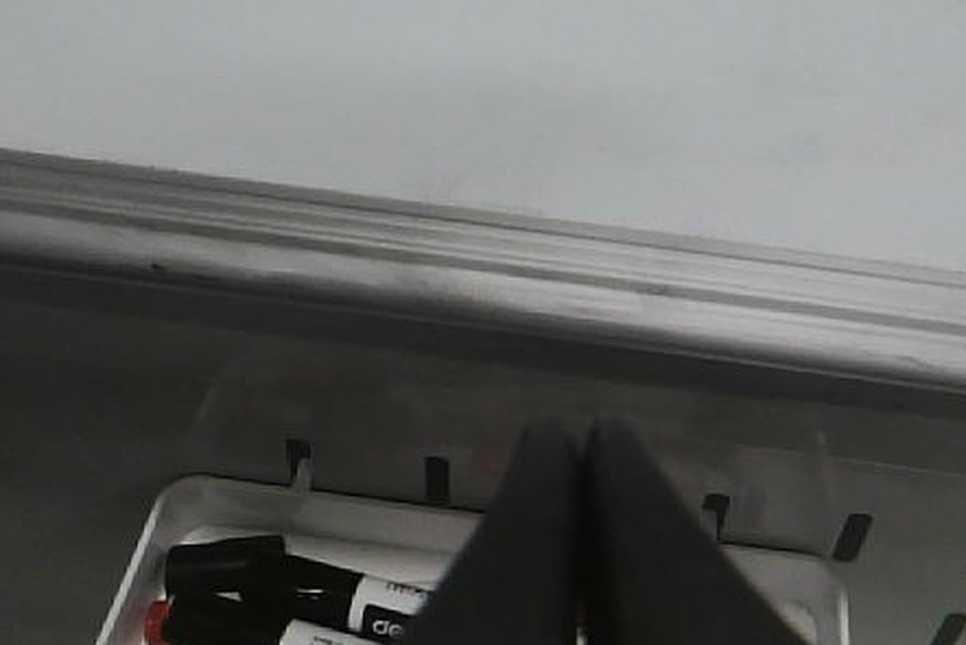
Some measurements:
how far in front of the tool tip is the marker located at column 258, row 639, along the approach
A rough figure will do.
13 centimetres
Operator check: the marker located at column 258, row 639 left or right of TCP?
left
